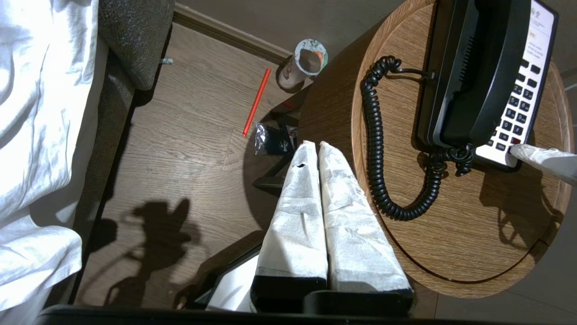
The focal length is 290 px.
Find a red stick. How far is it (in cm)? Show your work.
Pixel: (257, 102)
Opposite edges: (243, 136), (269, 68)
Size in the image = sqrt((269 - 243)^2 + (136 - 68)^2) = 73 px
Physical size: about 23.8 cm
Distance = focal length * physical size / size in the image = 290 * 23.8 / 73 = 94.5 cm
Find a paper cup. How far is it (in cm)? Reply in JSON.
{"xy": [307, 63], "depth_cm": 79.3}
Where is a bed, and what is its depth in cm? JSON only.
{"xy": [40, 135], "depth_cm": 26.1}
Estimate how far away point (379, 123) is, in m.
0.314
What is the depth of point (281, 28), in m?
0.774
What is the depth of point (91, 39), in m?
0.255
